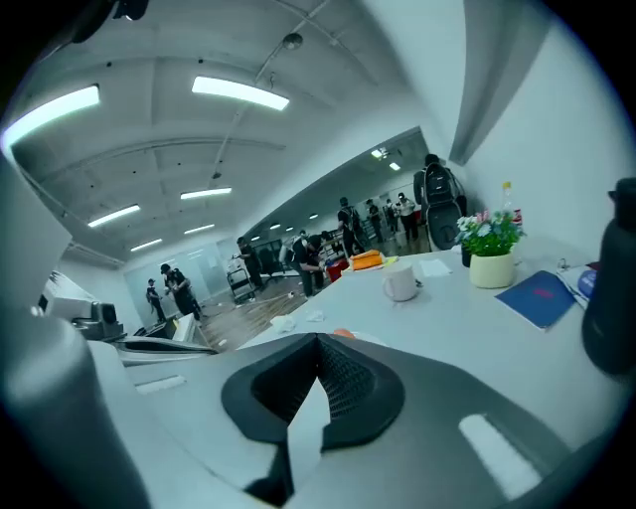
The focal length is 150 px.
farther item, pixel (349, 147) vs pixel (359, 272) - pixel (349, 147)
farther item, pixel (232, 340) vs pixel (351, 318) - pixel (232, 340)
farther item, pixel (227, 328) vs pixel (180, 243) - pixel (180, 243)
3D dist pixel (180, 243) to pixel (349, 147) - 5.71 metres
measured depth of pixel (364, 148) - 2.11 metres
